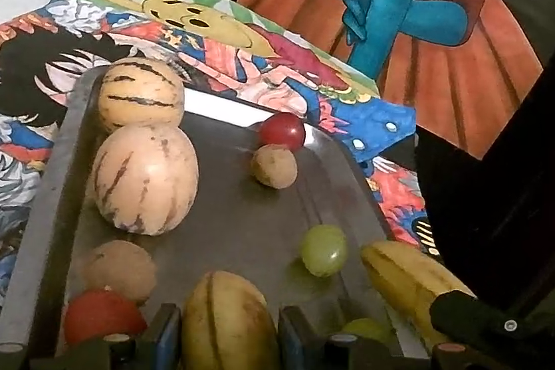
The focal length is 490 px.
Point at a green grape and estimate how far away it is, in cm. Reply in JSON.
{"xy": [323, 249], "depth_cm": 25.3}
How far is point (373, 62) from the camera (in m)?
0.883
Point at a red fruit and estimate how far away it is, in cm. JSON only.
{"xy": [102, 314], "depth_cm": 15.5}
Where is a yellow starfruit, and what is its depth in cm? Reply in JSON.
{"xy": [235, 363], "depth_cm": 13.1}
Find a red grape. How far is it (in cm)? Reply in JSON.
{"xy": [282, 130], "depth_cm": 34.0}
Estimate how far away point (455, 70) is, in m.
0.861
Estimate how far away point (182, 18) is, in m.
0.552
